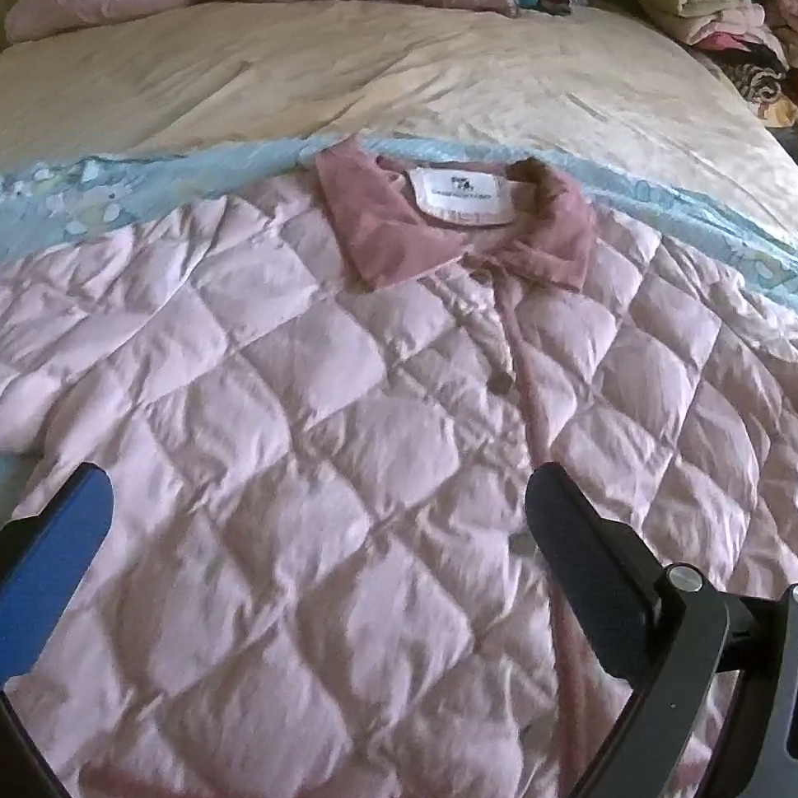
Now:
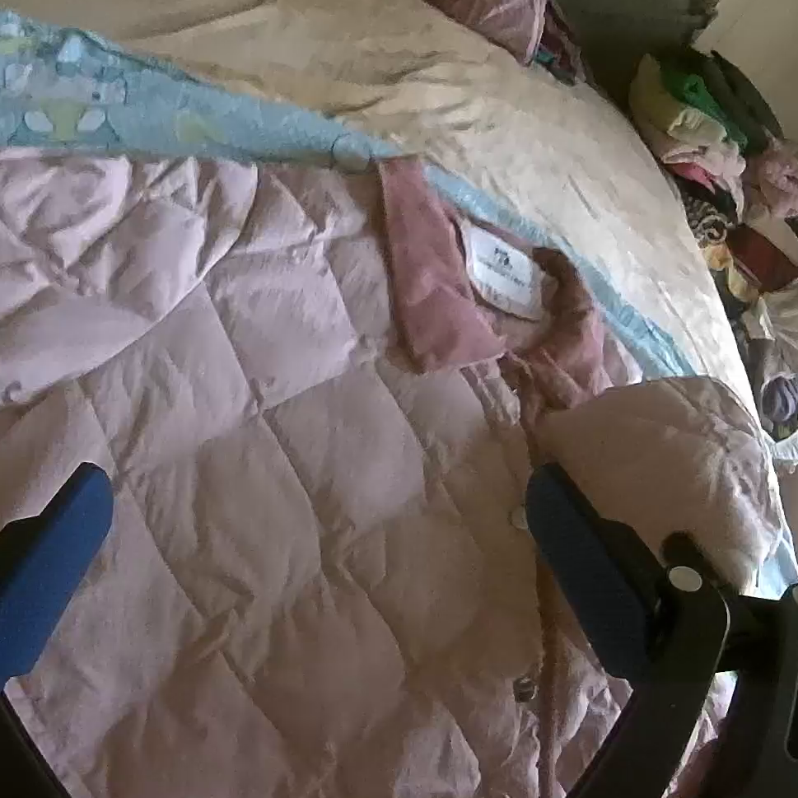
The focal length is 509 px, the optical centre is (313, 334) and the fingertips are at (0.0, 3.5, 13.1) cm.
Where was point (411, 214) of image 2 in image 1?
[345, 178]
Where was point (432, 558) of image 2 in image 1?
[391, 427]
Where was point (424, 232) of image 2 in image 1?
[359, 187]
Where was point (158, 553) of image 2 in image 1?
[159, 448]
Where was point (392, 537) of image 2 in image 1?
[351, 415]
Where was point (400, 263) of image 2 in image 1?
[342, 218]
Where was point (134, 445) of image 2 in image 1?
[142, 388]
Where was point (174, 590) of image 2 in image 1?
[170, 471]
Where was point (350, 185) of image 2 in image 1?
[301, 179]
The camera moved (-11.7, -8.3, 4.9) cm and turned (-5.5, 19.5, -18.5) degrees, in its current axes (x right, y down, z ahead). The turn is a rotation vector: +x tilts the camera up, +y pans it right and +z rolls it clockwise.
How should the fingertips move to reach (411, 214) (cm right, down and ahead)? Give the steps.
Match in image 1: (345, 178)
Lens distortion: small
Corrected for the turn = (345, 178) rotated by (5.5, -19.5, 18.5) degrees = (229, 110)
Disparity in x = 229 - 411 = -182 px
Pixels from centre = 229 - 313 = -84 px
Depth = (focal length * move right - pixels from centre * move ahead) / disparity = (509 * (-11.7) - (-84) * 4.9) / (-182) = (-5955.3 - (-411.6)) / (-182) = -5543.7 / (-182) = 30.5 cm
Right of the camera: about 6.0 cm
Down from the camera: about -7.4 cm
Offset = (right, down, depth) - fingertips = (6.0, -7.4, 30.5) - (0.0, 3.5, 13.1) = (6.0, -10.9, 17.4) cm
Between the fingers? no
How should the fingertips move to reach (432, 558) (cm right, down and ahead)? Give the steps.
Match in image 1: (391, 427)
Lens distortion: noticeable, but triangulation still works here
Corrected for the turn = (391, 427) rotated by (5.5, -19.5, 18.5) degrees = (193, 370)
Disparity in x = 193 - 432 = -239 px
Pixels from centre = 193 - 313 = -120 px
Depth = (focal length * move right - pixels from centre * move ahead) / disparity = (509 * (-11.7) - (-120) * 4.9) / (-239) = (-5955.3 - (-588)) / (-239) = -5367.3 / (-239) = 22.5 cm
Right of the camera: about 5.8 cm
Down from the camera: about 10.9 cm
Offset = (right, down, depth) - fingertips = (5.8, 10.9, 22.5) - (0.0, 3.5, 13.1) = (5.8, 7.4, 9.4) cm
Between the fingers? no
